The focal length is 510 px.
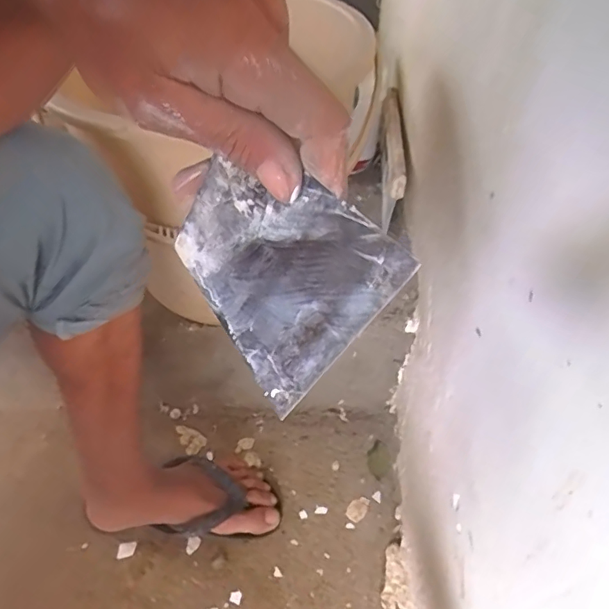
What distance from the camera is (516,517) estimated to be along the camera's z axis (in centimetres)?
31.8

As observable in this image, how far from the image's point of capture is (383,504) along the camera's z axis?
0.647m

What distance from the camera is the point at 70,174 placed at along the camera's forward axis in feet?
1.074

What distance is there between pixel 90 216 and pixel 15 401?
50.4 cm

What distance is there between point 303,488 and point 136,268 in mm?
406

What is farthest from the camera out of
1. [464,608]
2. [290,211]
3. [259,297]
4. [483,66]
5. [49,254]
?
[483,66]

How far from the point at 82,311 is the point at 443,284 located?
32.7cm

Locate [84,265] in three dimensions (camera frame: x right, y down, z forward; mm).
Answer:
(-156, -27, 355)

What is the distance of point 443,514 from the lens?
1.536 feet

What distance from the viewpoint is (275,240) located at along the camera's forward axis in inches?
8.05

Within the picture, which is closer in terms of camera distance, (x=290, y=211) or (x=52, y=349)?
(x=290, y=211)

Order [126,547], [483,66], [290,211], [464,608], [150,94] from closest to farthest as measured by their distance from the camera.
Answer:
[150,94] → [290,211] → [464,608] → [483,66] → [126,547]

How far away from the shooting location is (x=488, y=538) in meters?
0.367

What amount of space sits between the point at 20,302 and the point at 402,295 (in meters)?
0.421

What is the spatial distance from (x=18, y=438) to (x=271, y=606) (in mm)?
416

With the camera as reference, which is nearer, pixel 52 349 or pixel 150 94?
pixel 150 94

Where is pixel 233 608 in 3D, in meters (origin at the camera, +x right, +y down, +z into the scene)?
(-0.081, 0.346, 0.569)

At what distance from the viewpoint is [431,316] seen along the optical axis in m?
0.530

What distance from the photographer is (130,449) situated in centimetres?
51.7

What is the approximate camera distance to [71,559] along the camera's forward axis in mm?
598

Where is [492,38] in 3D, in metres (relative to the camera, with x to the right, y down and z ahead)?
(0.149, -0.211, 0.407)

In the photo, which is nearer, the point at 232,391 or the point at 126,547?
the point at 126,547

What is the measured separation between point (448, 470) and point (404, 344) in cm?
19.8
